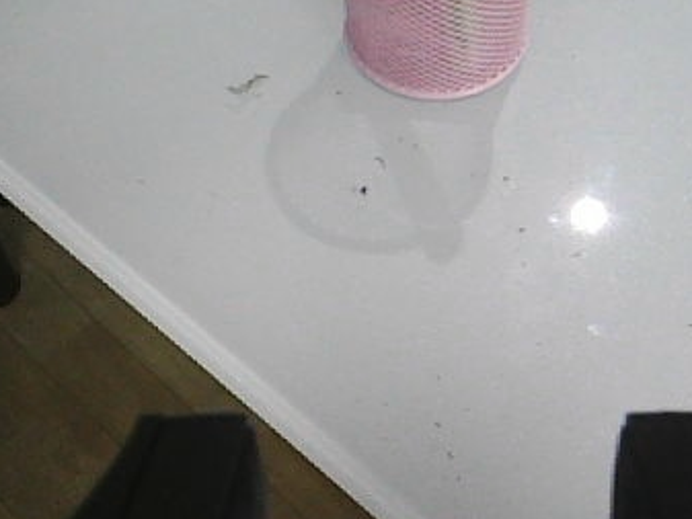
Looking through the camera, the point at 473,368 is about 14 inches away.
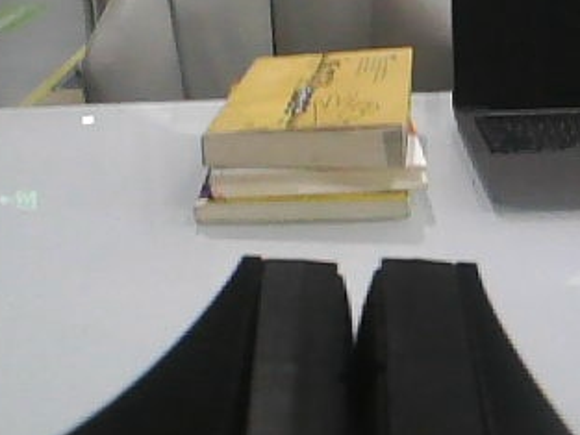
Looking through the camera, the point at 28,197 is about 29 inches away.
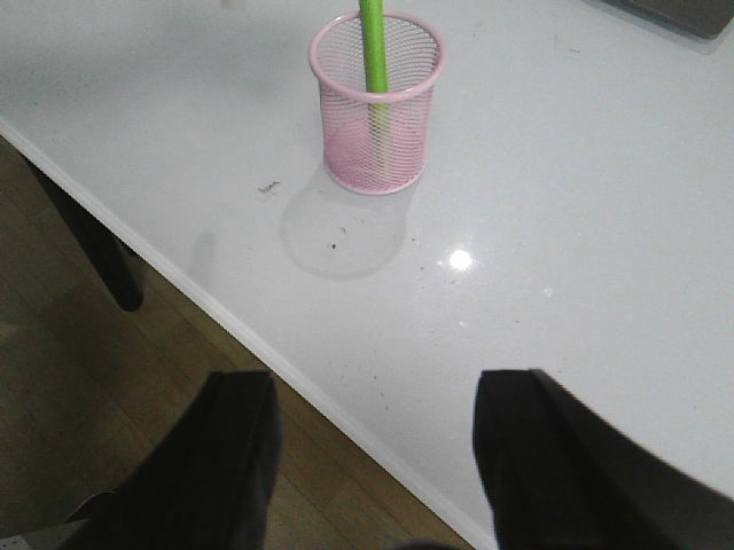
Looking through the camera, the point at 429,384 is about 14 inches away.
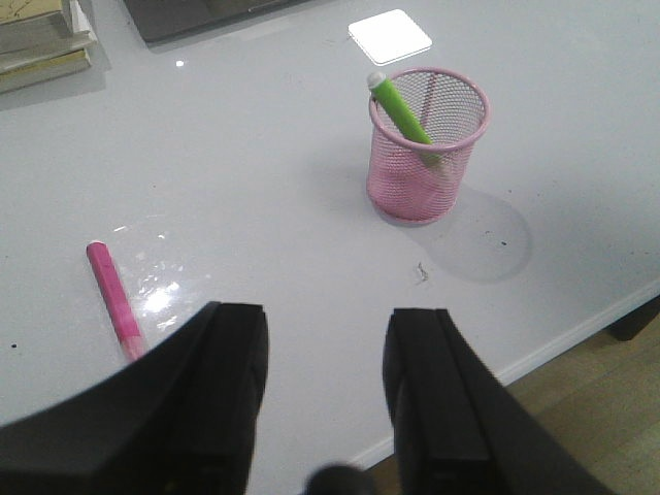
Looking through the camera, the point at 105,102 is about 21 inches away.
